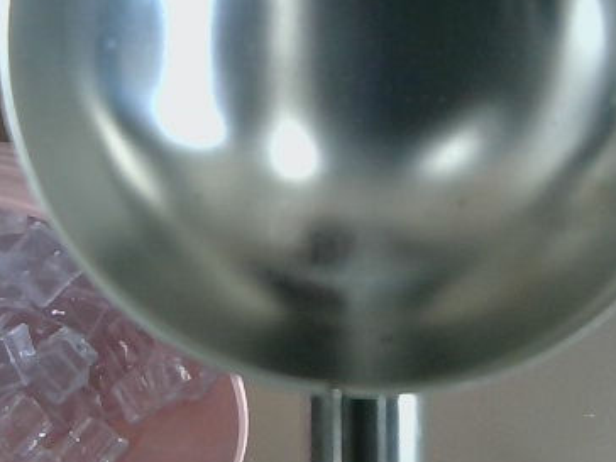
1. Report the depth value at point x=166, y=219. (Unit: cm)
11.1 cm
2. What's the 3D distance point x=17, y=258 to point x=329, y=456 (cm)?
22.0 cm
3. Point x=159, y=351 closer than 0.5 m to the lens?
yep
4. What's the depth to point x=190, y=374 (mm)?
325 mm
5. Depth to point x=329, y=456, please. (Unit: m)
0.091 m
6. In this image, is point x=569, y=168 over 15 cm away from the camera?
nope
